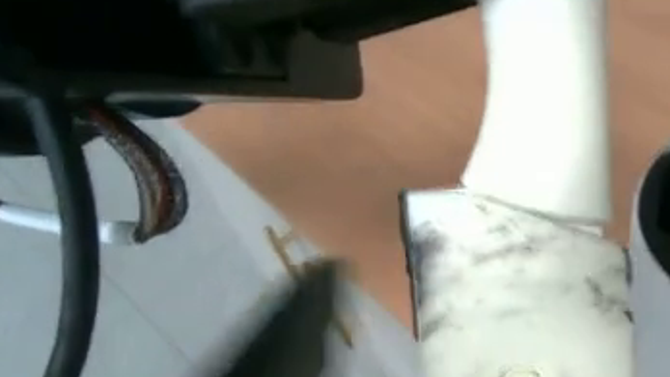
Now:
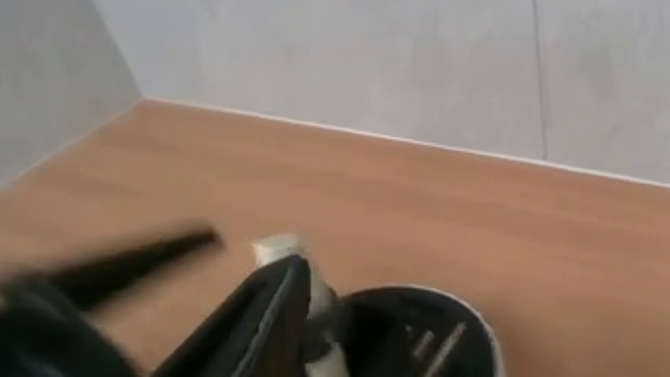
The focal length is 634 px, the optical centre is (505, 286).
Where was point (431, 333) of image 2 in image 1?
out of view
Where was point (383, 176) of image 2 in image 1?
out of view
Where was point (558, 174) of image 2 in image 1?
out of view
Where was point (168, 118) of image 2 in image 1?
out of view
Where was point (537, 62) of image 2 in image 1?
out of view
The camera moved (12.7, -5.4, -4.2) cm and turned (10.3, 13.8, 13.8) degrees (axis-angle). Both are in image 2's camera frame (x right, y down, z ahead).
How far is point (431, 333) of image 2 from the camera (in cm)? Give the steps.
In image 1: out of view, so can't triangulate
Depth ≈ 38.6 cm
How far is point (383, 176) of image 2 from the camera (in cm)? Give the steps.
In image 1: out of view, so can't triangulate
Depth ≈ 82.8 cm
